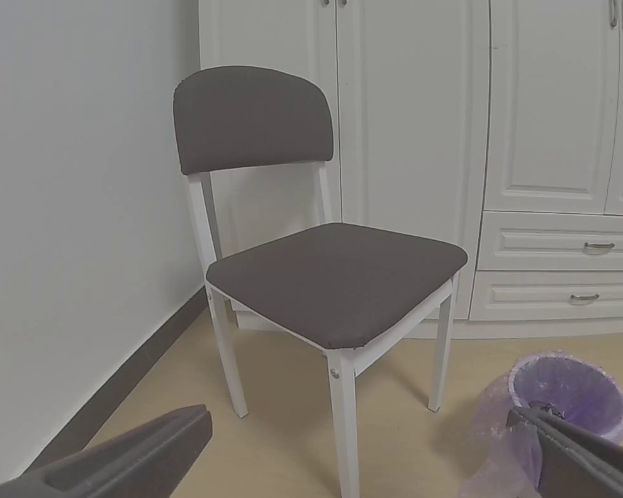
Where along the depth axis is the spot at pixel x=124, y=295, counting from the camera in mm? 907 millimetres
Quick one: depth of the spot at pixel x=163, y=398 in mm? 853 millimetres
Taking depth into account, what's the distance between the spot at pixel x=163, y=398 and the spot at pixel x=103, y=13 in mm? 1084 millimetres
